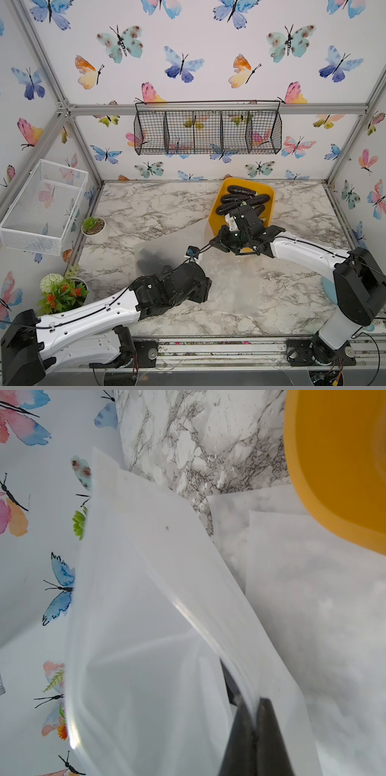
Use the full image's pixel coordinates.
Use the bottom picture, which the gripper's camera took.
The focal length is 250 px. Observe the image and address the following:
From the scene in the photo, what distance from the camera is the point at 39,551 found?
577 mm

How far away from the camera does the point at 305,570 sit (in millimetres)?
200

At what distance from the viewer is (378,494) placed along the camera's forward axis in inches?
4.93

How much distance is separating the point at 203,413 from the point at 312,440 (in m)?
0.216

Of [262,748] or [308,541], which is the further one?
[308,541]

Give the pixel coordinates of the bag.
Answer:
(142, 661)

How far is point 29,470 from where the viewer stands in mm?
559

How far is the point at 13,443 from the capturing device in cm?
54.6

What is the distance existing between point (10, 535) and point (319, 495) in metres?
0.600

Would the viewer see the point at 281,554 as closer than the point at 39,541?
Yes

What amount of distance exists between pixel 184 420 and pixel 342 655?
1.066 ft

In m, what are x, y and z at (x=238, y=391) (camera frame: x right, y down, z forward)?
(0.045, -0.177, 0.234)

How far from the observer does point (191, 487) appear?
343 millimetres

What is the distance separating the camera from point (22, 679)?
0.583 m

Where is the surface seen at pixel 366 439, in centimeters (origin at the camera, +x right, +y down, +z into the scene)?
(10.6, -8.3, 13.0)

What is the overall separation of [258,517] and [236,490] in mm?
48

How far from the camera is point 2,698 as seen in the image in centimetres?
57.3

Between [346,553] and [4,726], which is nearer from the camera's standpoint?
[346,553]
